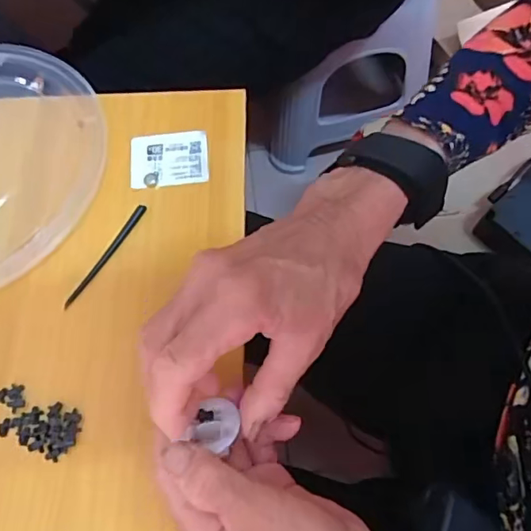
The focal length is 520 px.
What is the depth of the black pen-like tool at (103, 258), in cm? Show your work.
Edge pixels: (145, 205), (65, 310)
True size across the view ≈ 9.1 cm
Size in pixels = √((145 − 65)² + (310 − 205)²) = 132 px
Distance = focal length × true size / size in pixels = 520 × 9.1 / 132 = 35.8 cm
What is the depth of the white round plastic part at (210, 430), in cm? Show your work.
Edge pixels: (229, 399), (203, 447)
True size across the view ≈ 2.8 cm
Size in pixels = √((229 − 203)² + (447 − 399)²) = 55 px
Distance = focal length × true size / size in pixels = 520 × 2.8 / 55 = 26.5 cm
